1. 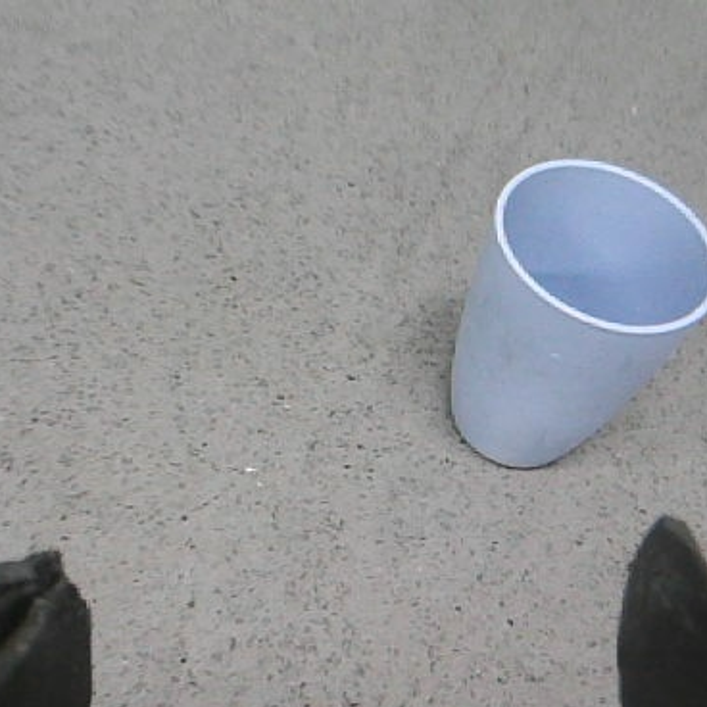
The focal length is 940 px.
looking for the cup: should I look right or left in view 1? Right.
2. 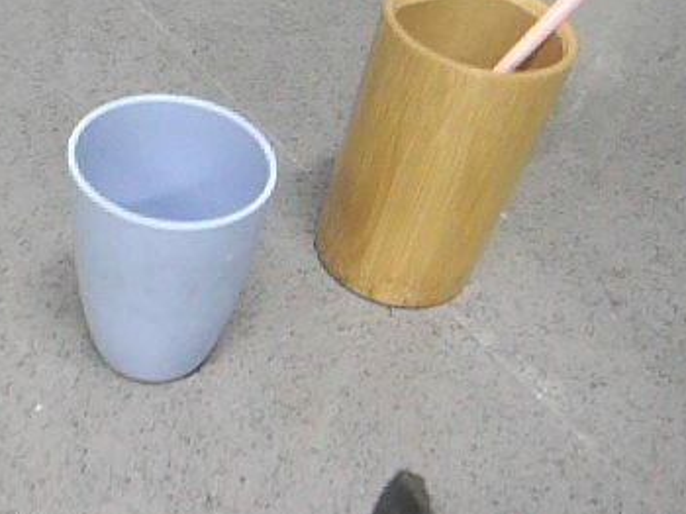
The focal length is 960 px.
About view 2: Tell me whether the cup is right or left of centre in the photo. Left.
